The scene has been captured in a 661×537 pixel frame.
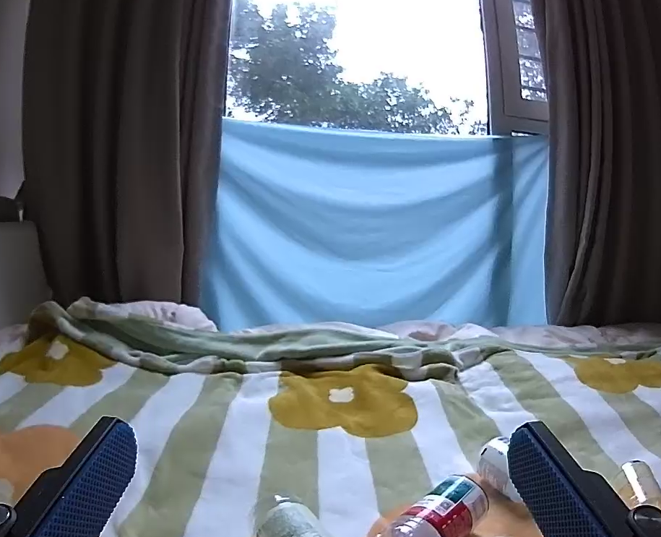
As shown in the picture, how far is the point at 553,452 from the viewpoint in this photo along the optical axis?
87mm

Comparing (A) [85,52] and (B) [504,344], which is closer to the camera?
(B) [504,344]

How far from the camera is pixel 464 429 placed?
0.62m

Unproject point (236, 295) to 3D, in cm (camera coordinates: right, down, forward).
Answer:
(-28.0, 7.8, 131.2)

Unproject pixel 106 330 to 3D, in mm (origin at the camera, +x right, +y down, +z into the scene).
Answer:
(-444, 118, 801)

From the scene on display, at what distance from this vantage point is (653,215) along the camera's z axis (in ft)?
3.78

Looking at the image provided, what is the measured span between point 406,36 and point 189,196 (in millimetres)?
857

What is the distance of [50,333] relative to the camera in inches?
29.41

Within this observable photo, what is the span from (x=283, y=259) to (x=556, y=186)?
84.8 cm

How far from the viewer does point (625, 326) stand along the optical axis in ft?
3.70

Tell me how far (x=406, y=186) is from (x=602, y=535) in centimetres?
129.8

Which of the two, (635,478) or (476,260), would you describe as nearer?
(635,478)

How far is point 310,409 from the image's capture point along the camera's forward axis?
68.2 cm

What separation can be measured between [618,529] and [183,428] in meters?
0.61

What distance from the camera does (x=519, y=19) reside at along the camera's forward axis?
4.205ft

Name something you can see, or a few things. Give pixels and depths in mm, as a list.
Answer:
- red-labelled cup (433, 525): 338 mm

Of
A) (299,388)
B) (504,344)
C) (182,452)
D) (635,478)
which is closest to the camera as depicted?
(635,478)

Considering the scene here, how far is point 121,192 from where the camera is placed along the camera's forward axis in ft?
3.38
